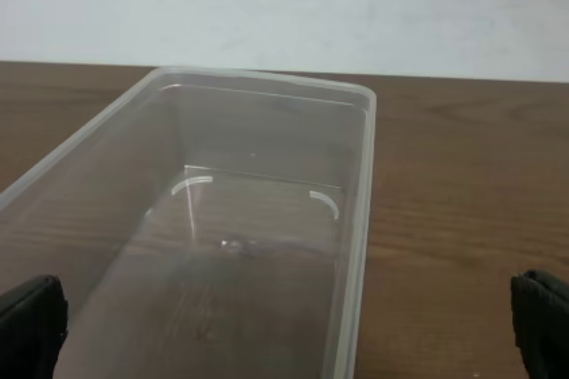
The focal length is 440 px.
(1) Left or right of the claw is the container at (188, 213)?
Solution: Left
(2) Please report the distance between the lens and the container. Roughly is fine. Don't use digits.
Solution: Thirty-six centimetres
